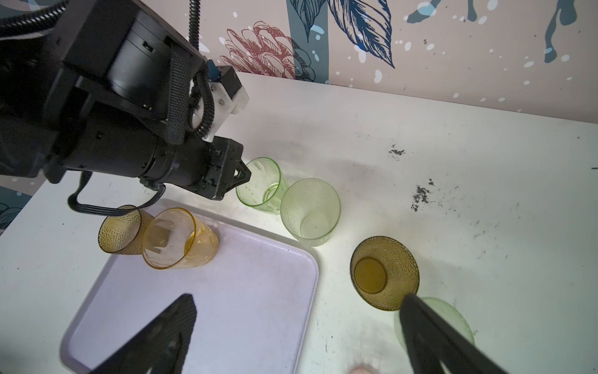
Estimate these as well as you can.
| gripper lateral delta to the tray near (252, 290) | Left 7.2 cm. |
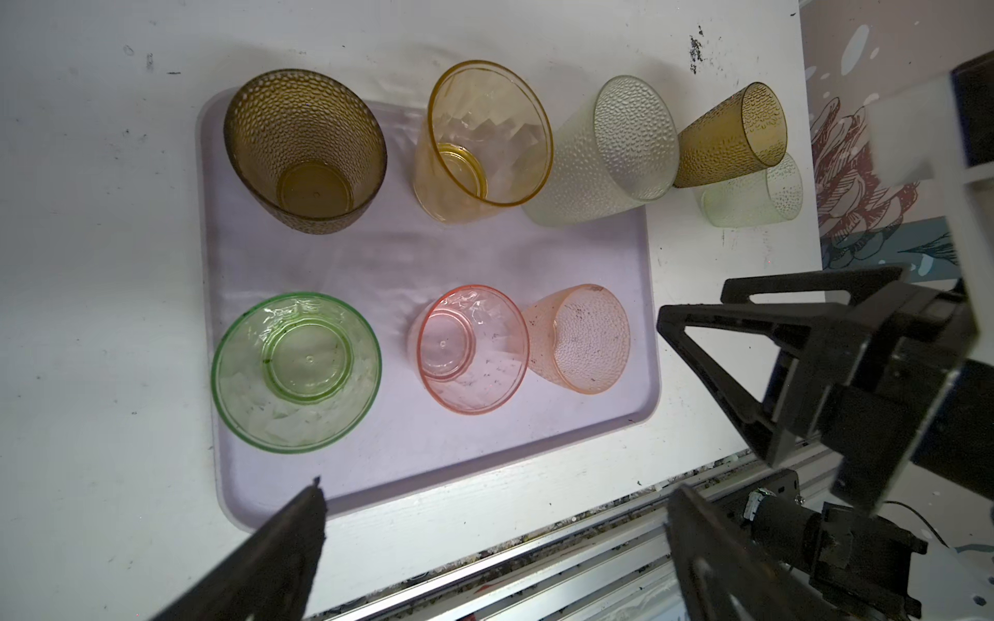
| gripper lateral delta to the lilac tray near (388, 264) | Left 7.9 cm. |
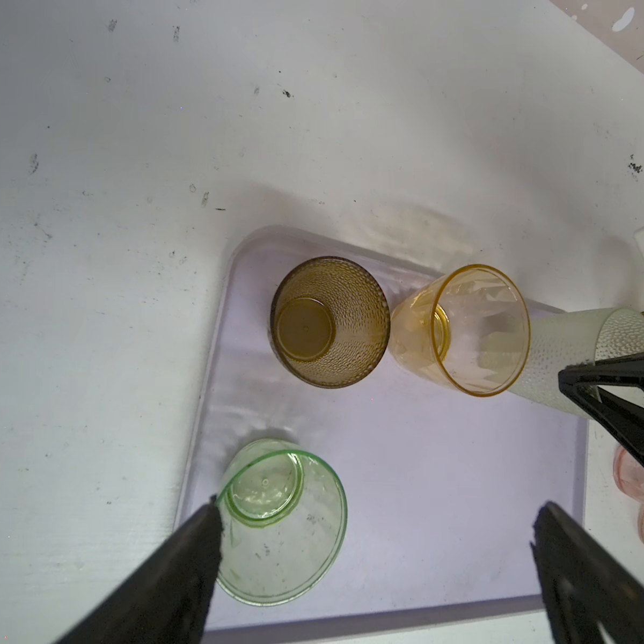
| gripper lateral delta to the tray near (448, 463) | Right 6.8 cm. |
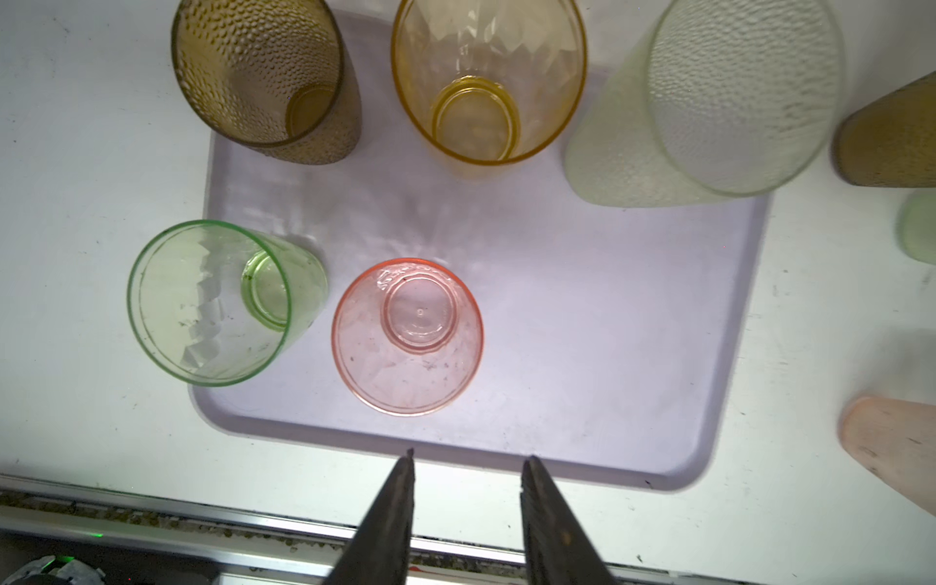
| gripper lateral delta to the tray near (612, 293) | Right 11.0 cm. |
